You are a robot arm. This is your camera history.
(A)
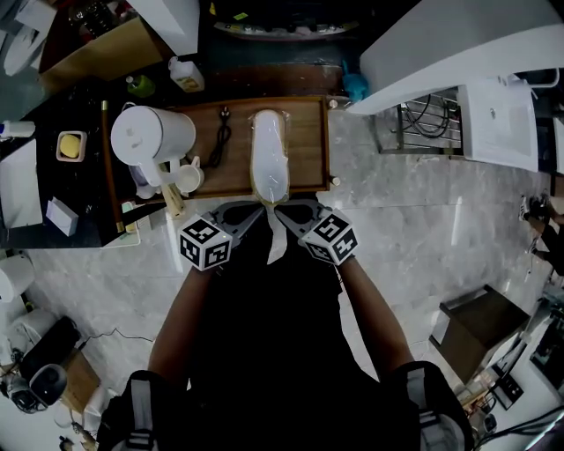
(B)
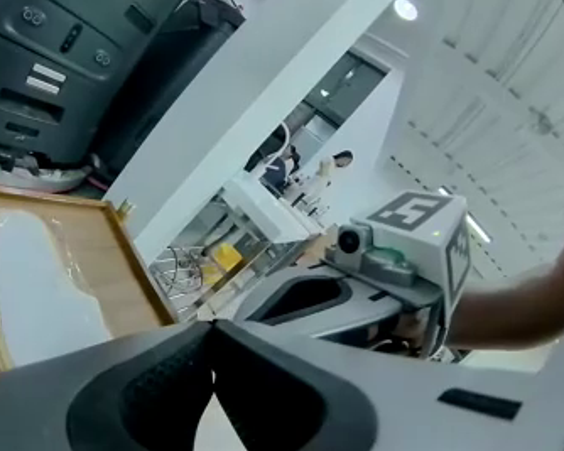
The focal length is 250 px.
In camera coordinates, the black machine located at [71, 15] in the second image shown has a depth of 0.353 m.
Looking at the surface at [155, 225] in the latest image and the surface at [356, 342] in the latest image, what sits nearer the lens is the surface at [356, 342] in the latest image.
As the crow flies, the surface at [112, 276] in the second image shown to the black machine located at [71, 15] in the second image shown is 0.643 m.
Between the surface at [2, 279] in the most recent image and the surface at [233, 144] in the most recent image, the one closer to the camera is the surface at [2, 279] in the most recent image.
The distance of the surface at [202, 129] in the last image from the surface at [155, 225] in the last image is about 0.347 m.
